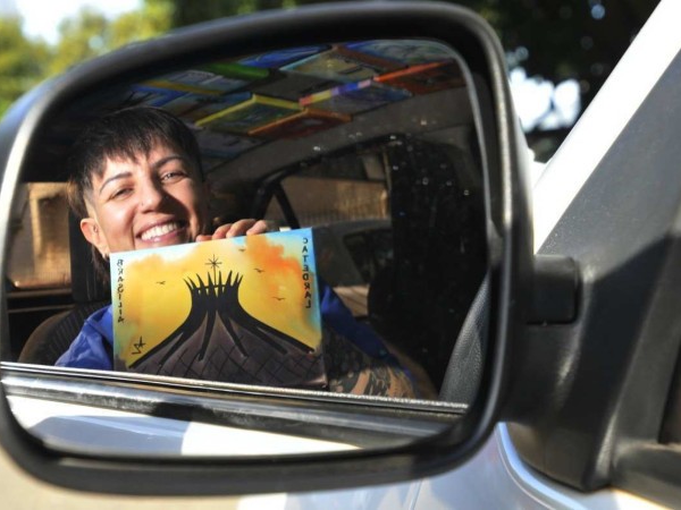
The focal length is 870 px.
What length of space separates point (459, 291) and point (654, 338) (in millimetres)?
1128

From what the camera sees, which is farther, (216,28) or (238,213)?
(238,213)

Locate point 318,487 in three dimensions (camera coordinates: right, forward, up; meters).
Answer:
(-0.03, 1.16, -0.31)

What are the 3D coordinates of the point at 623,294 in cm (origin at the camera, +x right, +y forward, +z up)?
(40, 122, -5)

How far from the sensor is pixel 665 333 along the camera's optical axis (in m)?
1.21

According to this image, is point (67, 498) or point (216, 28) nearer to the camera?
point (216, 28)

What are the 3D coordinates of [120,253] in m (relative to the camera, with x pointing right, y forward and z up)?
(-0.42, 1.67, 0.00)

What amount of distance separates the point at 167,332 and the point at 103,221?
249mm

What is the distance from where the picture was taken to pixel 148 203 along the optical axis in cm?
168

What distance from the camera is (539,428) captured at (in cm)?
128

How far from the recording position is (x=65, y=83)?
1.35m

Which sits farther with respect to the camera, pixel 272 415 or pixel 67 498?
pixel 67 498

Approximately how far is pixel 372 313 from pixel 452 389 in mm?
745

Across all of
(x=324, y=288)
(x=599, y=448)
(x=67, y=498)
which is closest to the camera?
(x=599, y=448)

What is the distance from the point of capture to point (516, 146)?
1.11 metres

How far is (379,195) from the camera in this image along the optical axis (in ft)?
8.14

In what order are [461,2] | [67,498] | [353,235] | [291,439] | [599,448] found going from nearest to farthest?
[599,448]
[291,439]
[353,235]
[67,498]
[461,2]

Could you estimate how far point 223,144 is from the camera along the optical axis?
1945 mm

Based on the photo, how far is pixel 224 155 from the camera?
196cm

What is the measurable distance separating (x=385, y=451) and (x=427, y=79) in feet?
3.86

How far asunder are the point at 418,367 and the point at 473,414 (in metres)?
1.06

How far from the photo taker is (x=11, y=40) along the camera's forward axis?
5708 cm

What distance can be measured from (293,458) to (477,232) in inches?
45.4
